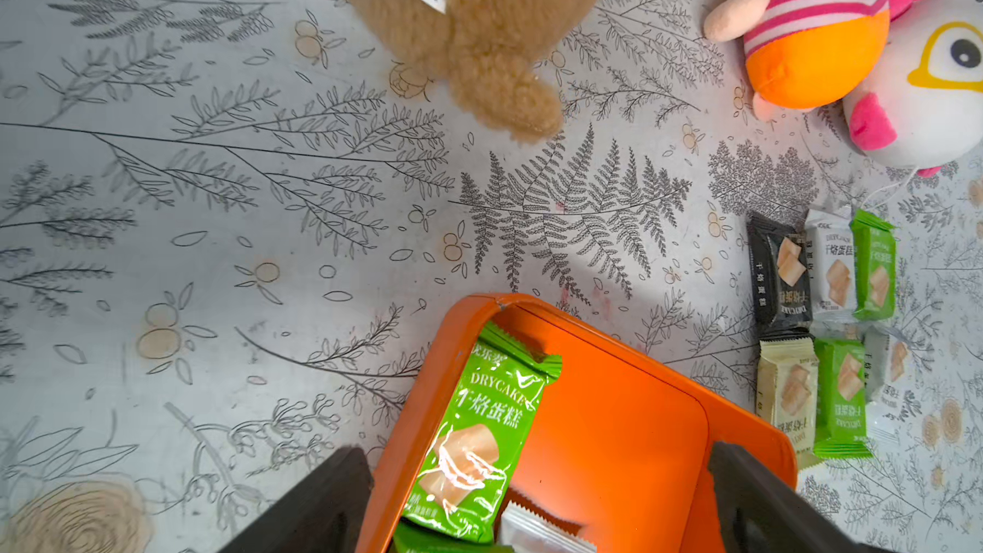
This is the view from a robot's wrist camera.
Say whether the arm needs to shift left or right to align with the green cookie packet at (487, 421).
Left.
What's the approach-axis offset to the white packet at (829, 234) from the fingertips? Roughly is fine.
Approximately 196 millimetres.
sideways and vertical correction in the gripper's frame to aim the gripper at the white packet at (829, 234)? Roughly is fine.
229 millimetres right / 29 millimetres down.
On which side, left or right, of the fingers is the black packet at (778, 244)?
Right.
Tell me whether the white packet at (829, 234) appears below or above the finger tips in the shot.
Above.
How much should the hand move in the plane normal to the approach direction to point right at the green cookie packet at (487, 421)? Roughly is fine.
18 millimetres left / 41 millimetres down.
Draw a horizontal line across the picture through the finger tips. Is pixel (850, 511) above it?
No.
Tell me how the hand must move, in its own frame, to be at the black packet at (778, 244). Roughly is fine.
175 millimetres right / 25 millimetres down / 173 millimetres forward.
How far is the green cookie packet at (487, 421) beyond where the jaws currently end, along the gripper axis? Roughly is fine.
Approximately 45 millimetres.
